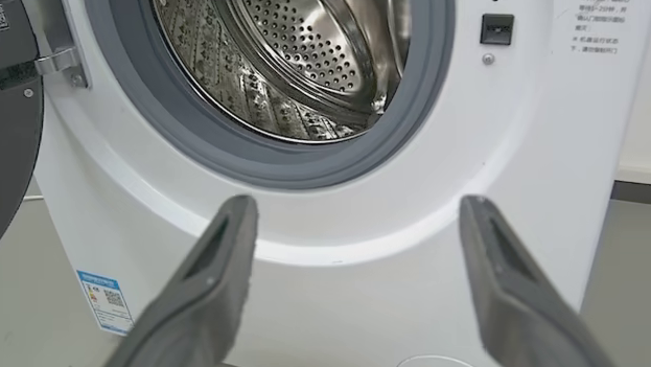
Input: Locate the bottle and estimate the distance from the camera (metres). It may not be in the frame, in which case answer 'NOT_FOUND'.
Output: NOT_FOUND
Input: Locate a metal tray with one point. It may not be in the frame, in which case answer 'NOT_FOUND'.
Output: NOT_FOUND
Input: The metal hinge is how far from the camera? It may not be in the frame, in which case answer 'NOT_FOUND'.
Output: 0.493 m.
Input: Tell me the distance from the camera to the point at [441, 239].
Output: 0.461 m.
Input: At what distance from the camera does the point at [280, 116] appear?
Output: 0.793 m.
